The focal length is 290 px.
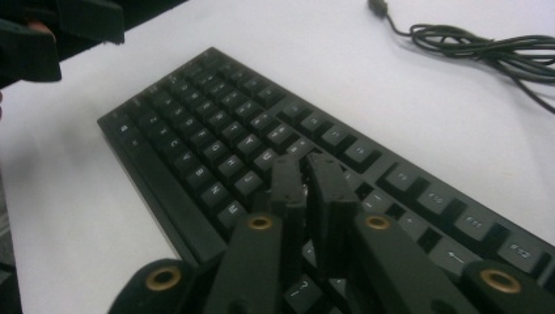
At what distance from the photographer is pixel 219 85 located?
9.16 inches

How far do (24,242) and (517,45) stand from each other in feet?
1.25

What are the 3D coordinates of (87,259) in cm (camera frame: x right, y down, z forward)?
(-12.2, 6.6, 18.1)

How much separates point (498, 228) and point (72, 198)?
10.63 inches

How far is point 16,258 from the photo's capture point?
0.627ft

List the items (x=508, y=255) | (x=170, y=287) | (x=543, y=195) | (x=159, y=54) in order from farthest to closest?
(x=159, y=54) → (x=543, y=195) → (x=508, y=255) → (x=170, y=287)

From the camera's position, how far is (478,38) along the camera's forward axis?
0.23 metres

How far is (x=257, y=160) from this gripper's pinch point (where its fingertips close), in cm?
6.9

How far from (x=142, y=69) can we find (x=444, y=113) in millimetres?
298

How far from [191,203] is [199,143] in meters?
0.05

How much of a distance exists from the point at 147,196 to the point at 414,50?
25.0 cm

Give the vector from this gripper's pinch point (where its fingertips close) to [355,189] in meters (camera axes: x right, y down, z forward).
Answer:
(0.033, 0.011, 0.040)

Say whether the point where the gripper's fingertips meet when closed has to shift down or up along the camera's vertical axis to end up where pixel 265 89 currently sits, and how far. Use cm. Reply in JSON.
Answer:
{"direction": "up", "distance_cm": 5.8}

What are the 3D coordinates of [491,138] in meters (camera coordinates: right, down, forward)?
(0.139, -0.012, 0.183)

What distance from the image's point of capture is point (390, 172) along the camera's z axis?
0.16 meters

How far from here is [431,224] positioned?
136 mm

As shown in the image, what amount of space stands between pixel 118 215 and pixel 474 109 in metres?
0.26

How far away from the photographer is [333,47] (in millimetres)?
278

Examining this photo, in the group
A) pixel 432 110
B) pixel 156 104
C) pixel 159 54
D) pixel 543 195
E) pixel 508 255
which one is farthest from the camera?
pixel 159 54

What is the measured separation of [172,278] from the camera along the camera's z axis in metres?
0.06

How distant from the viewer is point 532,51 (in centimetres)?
21.3

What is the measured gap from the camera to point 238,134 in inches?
7.69

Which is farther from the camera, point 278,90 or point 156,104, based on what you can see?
point 156,104

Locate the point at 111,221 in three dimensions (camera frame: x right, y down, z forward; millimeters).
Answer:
(-114, 45, 195)

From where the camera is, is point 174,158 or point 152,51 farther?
point 152,51

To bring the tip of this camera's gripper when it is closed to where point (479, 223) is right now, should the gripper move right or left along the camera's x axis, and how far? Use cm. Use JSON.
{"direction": "right", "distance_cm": 8.4}

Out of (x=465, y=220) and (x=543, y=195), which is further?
(x=543, y=195)
